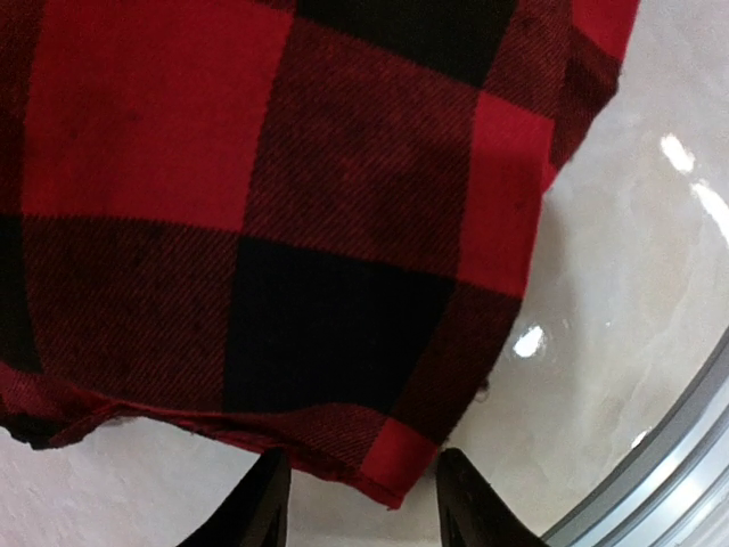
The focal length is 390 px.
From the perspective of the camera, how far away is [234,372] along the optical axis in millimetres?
69

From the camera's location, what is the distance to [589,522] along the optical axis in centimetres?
9.4

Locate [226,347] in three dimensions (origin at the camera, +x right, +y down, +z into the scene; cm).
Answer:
(-2.5, 1.4, 6.7)

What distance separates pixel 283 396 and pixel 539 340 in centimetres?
6.1

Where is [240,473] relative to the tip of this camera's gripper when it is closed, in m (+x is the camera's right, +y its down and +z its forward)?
(-0.036, 0.008, 0.008)

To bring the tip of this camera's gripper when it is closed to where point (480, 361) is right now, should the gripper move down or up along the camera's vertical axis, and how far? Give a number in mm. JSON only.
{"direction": "up", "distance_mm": 33}

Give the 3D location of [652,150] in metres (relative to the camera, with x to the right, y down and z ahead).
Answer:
(0.074, -0.030, 0.077)

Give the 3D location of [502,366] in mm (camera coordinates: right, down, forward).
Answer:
(35, 24, 89)

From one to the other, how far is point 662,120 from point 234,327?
11.3 centimetres

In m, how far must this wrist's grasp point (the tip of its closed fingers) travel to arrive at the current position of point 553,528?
0.069

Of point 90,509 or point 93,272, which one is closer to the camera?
point 93,272

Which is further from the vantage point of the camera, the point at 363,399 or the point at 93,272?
the point at 363,399

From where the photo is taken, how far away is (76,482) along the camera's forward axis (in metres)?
0.111

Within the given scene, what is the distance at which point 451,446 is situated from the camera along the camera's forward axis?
0.093 meters

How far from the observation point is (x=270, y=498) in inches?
2.99

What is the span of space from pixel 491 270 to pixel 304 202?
0.037 m

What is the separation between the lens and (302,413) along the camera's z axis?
0.258ft

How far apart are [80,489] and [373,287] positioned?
0.152 metres

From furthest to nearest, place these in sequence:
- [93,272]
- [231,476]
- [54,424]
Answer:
1. [231,476]
2. [54,424]
3. [93,272]

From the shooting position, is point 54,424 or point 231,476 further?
point 231,476

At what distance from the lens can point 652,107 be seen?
0.075 metres

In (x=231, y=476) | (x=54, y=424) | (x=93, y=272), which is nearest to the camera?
(x=93, y=272)

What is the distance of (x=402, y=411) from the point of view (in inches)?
3.18

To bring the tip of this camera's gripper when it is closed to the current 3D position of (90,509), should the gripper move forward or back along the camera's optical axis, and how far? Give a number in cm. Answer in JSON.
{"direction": "forward", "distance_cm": 2.0}

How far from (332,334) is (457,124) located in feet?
0.152

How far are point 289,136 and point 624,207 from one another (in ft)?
0.261

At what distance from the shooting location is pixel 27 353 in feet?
0.177
